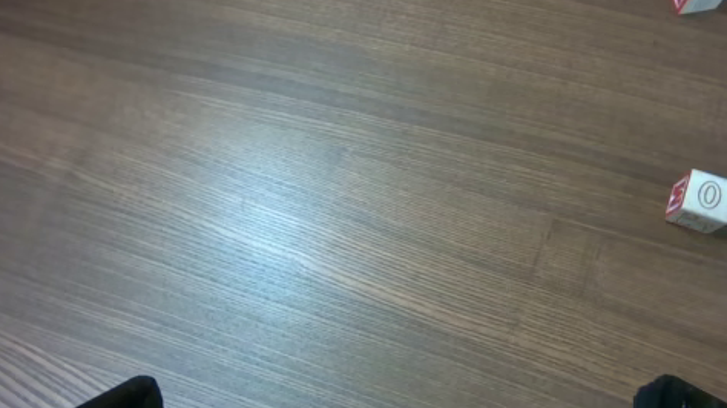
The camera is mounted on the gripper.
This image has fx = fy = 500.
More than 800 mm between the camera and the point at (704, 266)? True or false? False.
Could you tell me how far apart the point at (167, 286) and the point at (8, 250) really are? 136 mm.
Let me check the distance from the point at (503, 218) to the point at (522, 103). 96 mm.
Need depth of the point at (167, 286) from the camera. 379 mm.
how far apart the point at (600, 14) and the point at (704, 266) 219 mm.
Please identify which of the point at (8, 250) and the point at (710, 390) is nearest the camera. The point at (710, 390).
